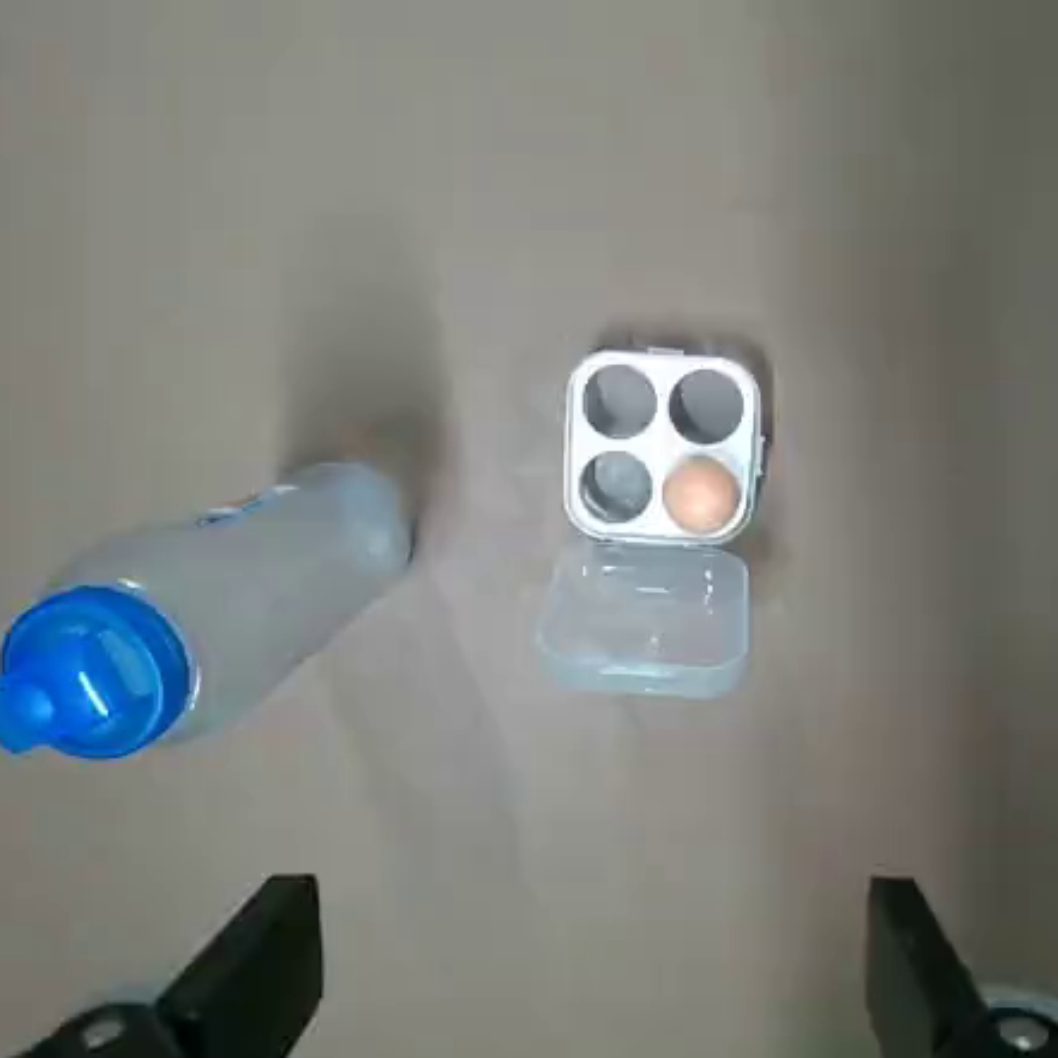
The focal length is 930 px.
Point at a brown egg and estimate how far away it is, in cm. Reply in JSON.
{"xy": [701, 493], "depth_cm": 49.6}
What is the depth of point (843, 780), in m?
0.583
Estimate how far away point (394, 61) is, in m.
0.495
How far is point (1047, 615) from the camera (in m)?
0.548
